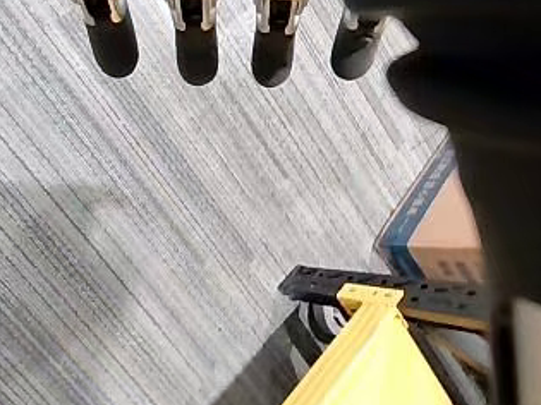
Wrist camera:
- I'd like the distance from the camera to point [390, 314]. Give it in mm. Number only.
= 568
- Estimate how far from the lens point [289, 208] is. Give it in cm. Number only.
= 73.0
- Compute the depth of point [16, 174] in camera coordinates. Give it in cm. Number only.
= 54.0
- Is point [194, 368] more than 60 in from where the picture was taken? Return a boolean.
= false
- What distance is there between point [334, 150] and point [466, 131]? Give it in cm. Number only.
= 73.4
